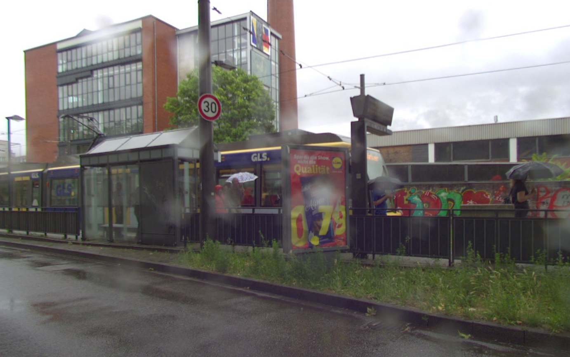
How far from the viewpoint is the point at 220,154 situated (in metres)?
12.1

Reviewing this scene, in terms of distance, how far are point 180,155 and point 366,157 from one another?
5166 mm

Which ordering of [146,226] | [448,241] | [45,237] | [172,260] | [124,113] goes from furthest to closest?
[124,113], [45,237], [146,226], [172,260], [448,241]

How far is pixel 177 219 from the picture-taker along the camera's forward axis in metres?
10.6

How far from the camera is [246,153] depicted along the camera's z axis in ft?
41.7

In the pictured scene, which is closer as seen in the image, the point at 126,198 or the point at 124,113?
the point at 126,198

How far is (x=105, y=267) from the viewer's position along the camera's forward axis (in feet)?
33.0

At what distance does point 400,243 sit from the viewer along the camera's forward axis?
7.49 meters

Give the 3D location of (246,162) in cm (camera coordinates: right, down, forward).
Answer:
(-116, -47, 1267)

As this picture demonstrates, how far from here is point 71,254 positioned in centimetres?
1159

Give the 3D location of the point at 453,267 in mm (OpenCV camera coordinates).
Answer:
(2861, 1460, 6820)

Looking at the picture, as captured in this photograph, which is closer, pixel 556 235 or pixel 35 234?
pixel 556 235

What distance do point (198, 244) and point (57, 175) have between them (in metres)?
11.4

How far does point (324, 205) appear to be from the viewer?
742 cm

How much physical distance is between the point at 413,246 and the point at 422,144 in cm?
1686

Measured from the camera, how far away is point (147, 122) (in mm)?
38735

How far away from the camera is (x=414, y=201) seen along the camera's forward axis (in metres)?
16.7

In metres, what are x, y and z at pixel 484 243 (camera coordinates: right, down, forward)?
(3.36, 1.06, 6.80)

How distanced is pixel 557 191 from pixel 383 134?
987 cm

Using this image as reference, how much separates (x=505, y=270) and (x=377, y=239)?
2.22m

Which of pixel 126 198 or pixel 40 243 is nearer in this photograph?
pixel 126 198

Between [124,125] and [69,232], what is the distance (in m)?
29.7

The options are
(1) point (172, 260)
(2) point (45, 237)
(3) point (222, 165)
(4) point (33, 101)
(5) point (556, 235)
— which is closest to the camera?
(5) point (556, 235)
